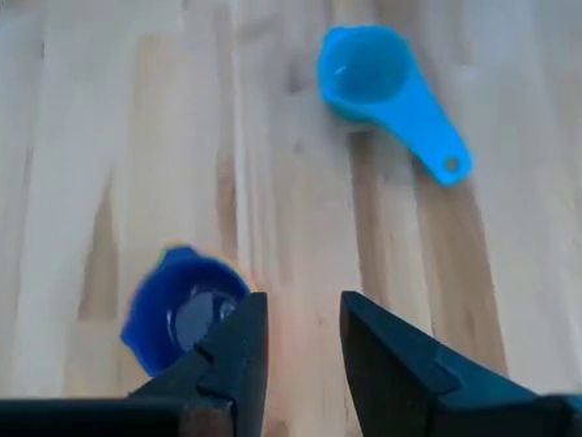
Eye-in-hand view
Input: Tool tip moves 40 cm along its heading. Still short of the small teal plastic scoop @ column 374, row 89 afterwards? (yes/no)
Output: no
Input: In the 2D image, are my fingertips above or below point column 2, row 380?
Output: above
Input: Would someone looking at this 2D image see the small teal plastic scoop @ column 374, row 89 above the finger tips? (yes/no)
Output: yes
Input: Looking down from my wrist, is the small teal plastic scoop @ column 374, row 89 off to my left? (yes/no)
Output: no
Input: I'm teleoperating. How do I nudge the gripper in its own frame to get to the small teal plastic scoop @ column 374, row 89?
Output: right 6.9 cm, up 4.8 cm, forward 24.1 cm
